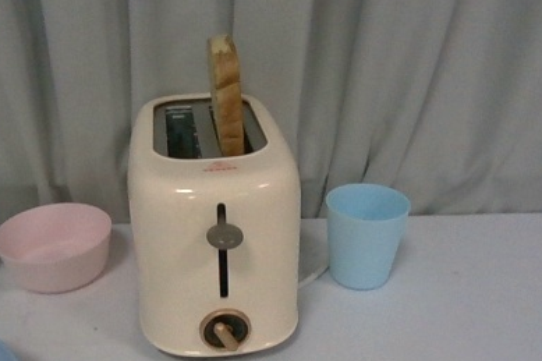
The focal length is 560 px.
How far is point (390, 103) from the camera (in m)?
0.565
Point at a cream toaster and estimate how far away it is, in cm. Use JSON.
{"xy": [215, 218], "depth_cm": 38.7}
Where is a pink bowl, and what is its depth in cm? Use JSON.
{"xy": [52, 246], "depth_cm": 61.9}
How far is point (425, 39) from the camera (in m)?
0.523
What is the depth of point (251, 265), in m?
0.411
